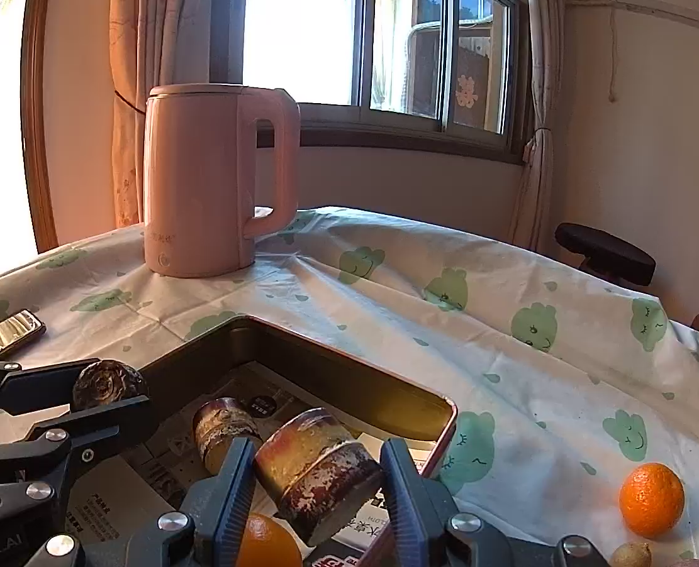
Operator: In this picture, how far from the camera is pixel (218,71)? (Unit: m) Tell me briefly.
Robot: The depth is 0.976 metres.
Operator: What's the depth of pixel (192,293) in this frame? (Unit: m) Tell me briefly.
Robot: About 0.362 metres from the camera.
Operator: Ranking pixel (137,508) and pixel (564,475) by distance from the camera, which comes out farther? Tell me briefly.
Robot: Pixel (564,475), it's more distant.
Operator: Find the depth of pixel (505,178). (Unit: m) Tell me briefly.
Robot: I'd estimate 2.016 metres.
